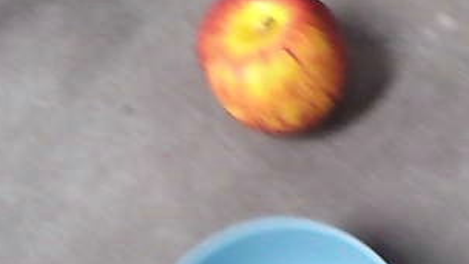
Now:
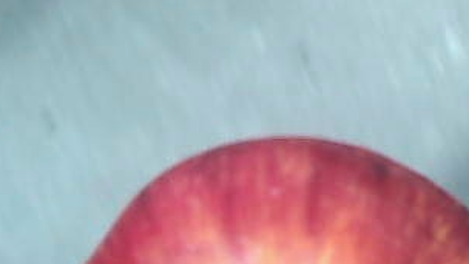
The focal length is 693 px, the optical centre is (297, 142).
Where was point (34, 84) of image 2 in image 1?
[121, 82]
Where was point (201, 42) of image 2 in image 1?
hidden
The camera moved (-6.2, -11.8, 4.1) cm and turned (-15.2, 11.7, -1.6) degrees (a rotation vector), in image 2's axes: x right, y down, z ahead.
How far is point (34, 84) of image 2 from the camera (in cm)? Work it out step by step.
In image 1: (121, 82)
Lens distortion: small
Without the rotation = (121, 82) rotated by (15.2, -11.7, 1.6) degrees = (-54, -134)
Parallax in y = -134 - 84 = -218 px
Pixels from centre = -134 - 142 = -276 px
Depth = (focal length * move down - pixels from centre * move ahead) / parallax = (693 * (-11.8) - (-276) * 4.1) / (-218) = (-8177.4 - (-1131.6)) / (-218) = -7045.8 / (-218) = 32.3 cm
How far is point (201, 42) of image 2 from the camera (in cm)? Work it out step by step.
In image 1: hidden, so can't triangulate
Depth ≈ 32.0 cm
